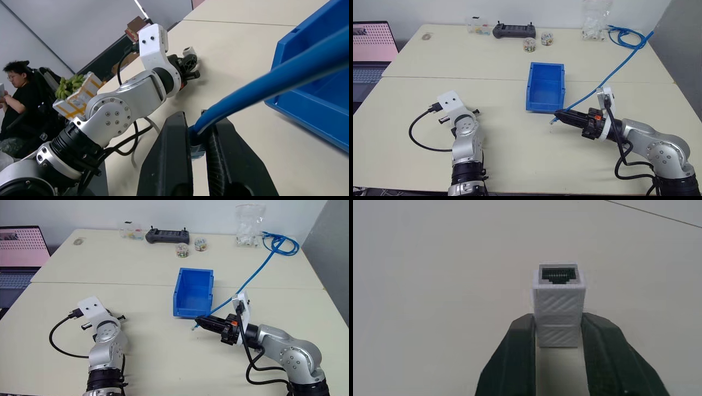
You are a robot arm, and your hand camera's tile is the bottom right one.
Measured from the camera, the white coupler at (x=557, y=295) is 3 in away.
